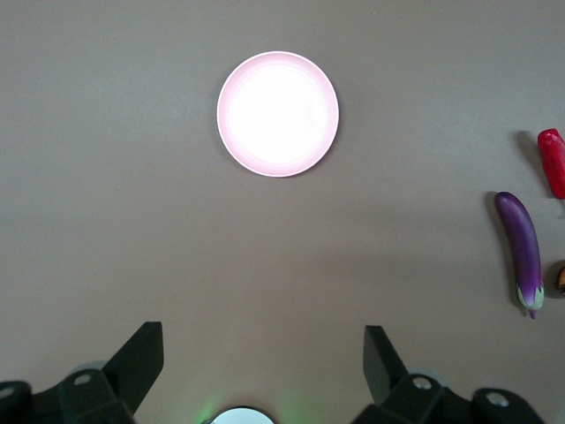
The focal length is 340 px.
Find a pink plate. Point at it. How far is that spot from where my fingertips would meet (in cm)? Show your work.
Where the fingertips would meet: at (263, 345), depth ≈ 16.4 cm
Pink plate: at (277, 102), depth ≈ 56.5 cm
Forward = object depth − fingertip depth = 56.5 − 16.4 = 40.1 cm
Right of the fingertips ≈ -0.2 cm
Down from the fingertips ≈ -25.0 cm
Straight-line distance = √(forward² + right² + down²) = √(40.1² + (-0.2)² + (-25.0)²) = 47.3 cm
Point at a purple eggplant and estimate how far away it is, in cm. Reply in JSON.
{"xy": [516, 221], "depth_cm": 56.8}
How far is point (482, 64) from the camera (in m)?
0.56
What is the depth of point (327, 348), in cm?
65.3
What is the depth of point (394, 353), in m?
0.12
